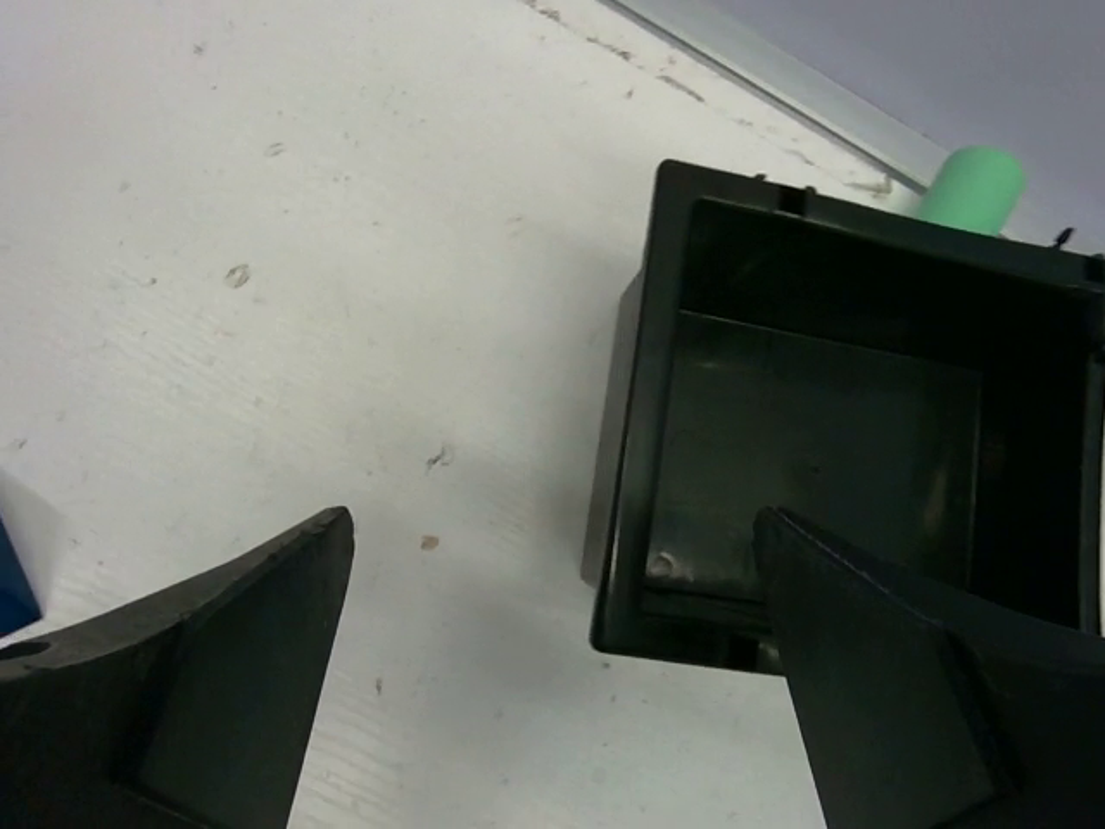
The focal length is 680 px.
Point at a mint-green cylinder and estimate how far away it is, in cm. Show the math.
Location: (979, 182)
Edge pixels: (938, 173), (1013, 210)
Size in pixels = sqrt((1013 - 938)**2 + (210 - 173)**2) = 84 px
Physical size ~ 3.0 cm
Depth = focal length * physical size / size in pixels = 680 * 3.0 / 84 = 24.3 cm
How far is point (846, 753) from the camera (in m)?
0.104
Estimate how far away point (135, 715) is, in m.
0.071
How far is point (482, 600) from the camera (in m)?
0.214
